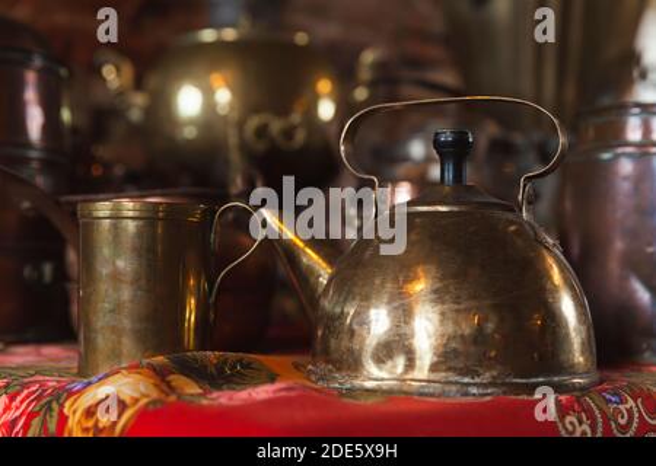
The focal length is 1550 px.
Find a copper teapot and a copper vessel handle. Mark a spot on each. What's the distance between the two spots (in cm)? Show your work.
Copper teapot: pixel (446, 291), depth ~ 101.1 cm
Copper vessel handle: pixel (465, 99), depth ~ 105.5 cm
Gap across the image ~ 13.0 cm
Depth gap = 105.5 - 101.1 = 4.4 cm
Straight-line distance = sqrt(gap across the image**2 + depth gap**2) = sqrt(13.0**2 + 4.4**2) = 13.7 cm
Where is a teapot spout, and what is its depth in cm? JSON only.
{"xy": [305, 259], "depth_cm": 115.7}
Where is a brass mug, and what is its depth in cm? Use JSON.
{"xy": [145, 280], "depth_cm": 110.3}
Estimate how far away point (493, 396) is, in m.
0.99
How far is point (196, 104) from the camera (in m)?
1.66
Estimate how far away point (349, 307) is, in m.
1.04
